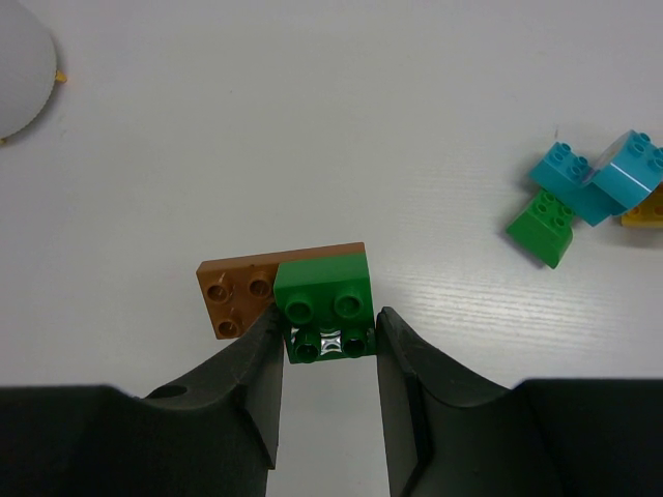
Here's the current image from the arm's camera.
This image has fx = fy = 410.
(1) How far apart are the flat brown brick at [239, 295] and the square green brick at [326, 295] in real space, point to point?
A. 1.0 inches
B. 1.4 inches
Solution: B.
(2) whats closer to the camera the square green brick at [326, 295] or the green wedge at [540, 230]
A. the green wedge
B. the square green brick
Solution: B.
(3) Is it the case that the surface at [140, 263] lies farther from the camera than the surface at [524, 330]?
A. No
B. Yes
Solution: B.
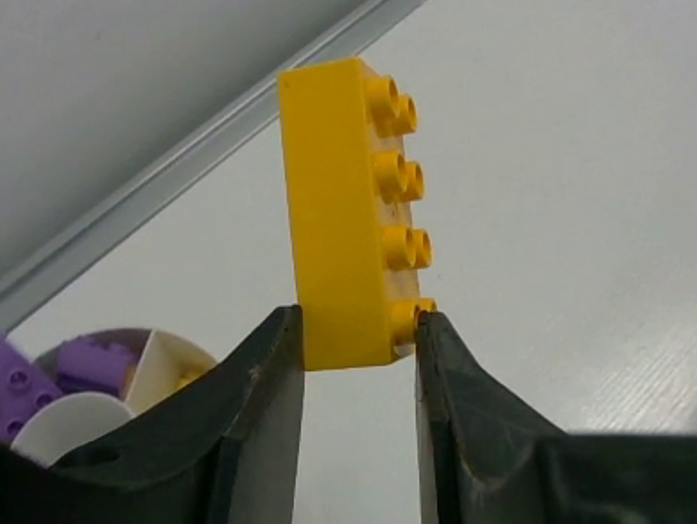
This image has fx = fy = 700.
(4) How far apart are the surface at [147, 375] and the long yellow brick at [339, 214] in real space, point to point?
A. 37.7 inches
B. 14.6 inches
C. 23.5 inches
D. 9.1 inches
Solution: D.
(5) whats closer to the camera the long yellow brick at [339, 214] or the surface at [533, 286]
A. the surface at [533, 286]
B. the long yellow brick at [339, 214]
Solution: B.
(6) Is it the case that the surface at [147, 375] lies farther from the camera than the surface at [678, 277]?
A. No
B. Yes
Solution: A.
